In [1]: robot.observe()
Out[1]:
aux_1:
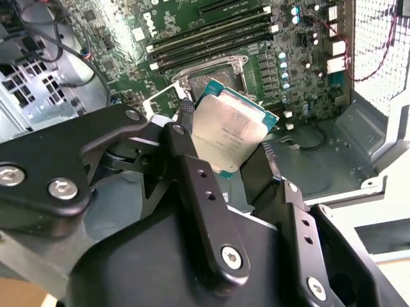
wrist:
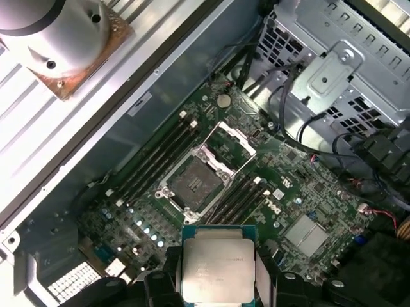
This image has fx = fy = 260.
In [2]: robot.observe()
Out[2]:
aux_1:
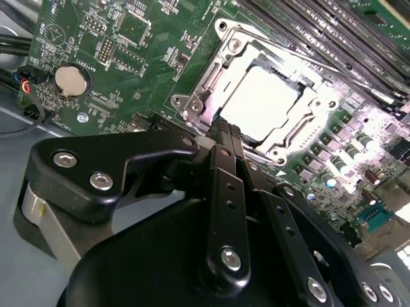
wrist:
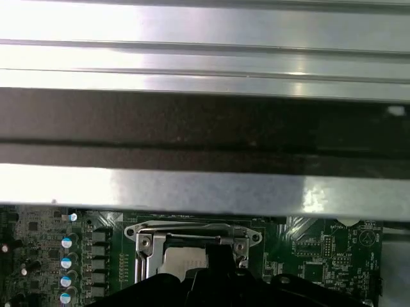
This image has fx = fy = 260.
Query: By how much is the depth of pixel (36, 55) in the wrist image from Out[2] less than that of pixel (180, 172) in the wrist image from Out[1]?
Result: 14.5 cm.
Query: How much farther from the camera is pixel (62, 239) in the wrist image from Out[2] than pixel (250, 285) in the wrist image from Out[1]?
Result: 3.4 cm.
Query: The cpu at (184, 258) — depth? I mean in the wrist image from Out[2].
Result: ~18.3 cm.
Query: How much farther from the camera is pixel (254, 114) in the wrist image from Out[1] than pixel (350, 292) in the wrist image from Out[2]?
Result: 17.2 cm.
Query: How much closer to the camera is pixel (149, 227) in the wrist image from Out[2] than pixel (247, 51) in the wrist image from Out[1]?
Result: 19.0 cm.
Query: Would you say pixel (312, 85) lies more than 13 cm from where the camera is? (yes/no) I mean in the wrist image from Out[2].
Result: Yes.
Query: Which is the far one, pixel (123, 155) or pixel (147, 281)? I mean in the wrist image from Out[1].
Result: Pixel (123, 155).
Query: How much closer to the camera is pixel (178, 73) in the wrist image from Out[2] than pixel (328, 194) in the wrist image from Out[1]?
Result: 14.0 cm.
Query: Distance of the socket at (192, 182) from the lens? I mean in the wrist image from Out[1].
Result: ~35.6 cm.
